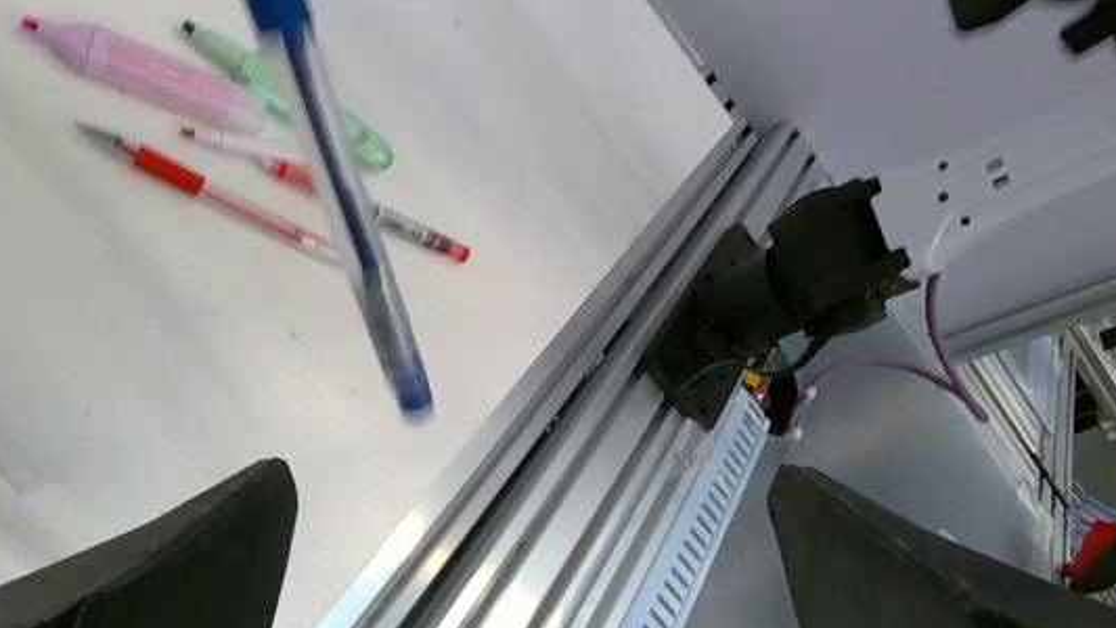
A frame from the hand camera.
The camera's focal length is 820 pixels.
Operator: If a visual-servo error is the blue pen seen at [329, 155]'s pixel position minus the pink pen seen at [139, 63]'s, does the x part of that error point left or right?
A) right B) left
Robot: A
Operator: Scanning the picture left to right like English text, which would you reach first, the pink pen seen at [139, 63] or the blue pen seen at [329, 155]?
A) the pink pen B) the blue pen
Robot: A
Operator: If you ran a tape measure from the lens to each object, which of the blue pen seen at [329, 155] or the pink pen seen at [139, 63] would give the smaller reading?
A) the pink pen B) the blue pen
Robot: B
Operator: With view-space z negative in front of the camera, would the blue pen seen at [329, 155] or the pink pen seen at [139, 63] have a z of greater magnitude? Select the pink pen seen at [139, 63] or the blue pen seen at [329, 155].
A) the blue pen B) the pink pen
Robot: B
